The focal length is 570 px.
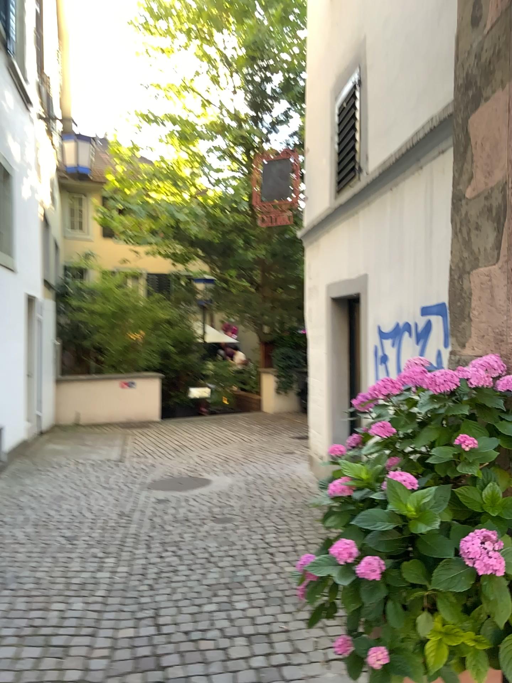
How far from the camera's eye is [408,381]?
187 cm

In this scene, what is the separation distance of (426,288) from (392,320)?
2.23 ft

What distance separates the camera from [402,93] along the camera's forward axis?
12.9 ft

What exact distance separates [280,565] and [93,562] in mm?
1202

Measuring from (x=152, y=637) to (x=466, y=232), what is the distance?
235 cm

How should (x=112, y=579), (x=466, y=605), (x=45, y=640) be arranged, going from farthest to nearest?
(x=112, y=579)
(x=45, y=640)
(x=466, y=605)

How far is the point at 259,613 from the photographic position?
9.59 feet

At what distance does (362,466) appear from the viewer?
1934 millimetres

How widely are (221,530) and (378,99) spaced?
11.8 feet

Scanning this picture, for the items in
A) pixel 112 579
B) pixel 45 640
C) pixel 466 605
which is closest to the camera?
pixel 466 605

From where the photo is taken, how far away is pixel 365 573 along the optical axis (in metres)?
1.73

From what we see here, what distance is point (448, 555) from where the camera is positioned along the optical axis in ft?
5.22

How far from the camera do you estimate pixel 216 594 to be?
10.4 feet

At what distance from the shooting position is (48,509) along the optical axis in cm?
482

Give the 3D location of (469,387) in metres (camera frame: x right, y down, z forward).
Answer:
(0.64, 0.16, 1.71)

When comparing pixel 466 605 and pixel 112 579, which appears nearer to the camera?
pixel 466 605

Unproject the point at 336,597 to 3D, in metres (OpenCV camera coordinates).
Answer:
(0.26, 0.85, 1.84)

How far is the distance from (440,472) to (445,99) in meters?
2.28

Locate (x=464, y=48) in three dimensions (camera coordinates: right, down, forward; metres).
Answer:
(0.83, -1.14, 2.27)

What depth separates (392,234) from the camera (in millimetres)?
4137

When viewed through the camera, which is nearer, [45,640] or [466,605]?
[466,605]

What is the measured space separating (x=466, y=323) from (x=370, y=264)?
2.43 metres
